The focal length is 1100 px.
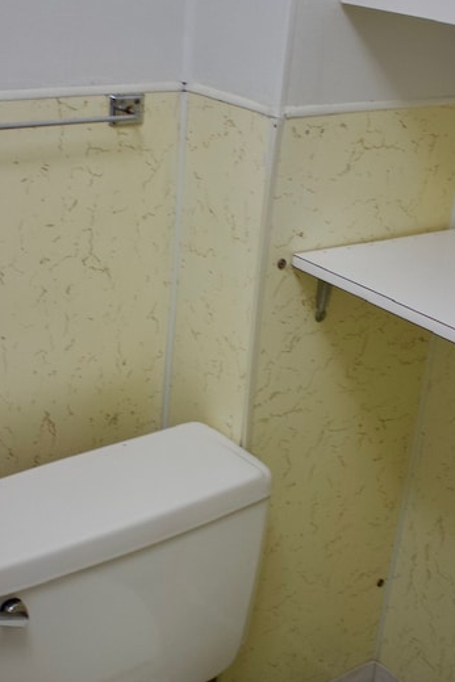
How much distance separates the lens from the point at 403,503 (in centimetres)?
202

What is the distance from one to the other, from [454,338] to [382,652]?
0.96 meters

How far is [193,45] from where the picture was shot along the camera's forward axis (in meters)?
1.61

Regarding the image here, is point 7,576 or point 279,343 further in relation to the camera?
point 279,343

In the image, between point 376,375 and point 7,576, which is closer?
point 7,576

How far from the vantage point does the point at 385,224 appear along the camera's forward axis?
5.68ft

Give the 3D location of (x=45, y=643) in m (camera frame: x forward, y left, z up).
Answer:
(1.41, 0.24, -0.39)

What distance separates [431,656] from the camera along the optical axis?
2032 millimetres

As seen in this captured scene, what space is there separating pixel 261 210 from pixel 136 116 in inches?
9.1

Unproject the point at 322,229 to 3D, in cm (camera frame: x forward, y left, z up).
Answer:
(164, -14, 17)

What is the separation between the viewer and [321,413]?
1783 mm

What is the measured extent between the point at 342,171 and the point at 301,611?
2.62 feet

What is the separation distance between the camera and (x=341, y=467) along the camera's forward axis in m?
1.86

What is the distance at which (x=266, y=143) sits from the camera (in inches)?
60.3

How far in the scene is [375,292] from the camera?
1505 mm

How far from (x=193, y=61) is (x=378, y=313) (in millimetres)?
495

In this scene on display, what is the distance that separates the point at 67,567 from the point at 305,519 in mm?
567

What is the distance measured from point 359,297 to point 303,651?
2.36ft

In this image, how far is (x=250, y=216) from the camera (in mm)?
1582

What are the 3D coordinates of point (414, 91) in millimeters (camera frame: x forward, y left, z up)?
(1675, -285, 379)
